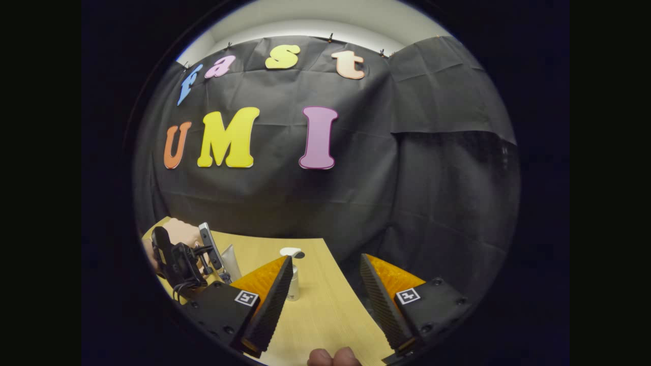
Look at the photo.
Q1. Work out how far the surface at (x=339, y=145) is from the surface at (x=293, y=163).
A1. Around 24.9 cm, point to point.

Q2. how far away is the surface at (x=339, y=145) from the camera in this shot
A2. About 77.9 cm from the camera.

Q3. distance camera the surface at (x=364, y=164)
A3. Close to 86.4 cm.

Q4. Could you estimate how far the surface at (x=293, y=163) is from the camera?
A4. Roughly 74.7 cm from the viewpoint.

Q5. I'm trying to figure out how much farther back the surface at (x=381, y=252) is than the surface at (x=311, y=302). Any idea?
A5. 63.2 cm farther.

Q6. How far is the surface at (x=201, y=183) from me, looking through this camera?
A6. Maybe 71.2 cm.

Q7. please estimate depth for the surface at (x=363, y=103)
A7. Around 76.8 cm.

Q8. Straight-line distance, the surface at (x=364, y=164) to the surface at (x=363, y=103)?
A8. 40.1 cm

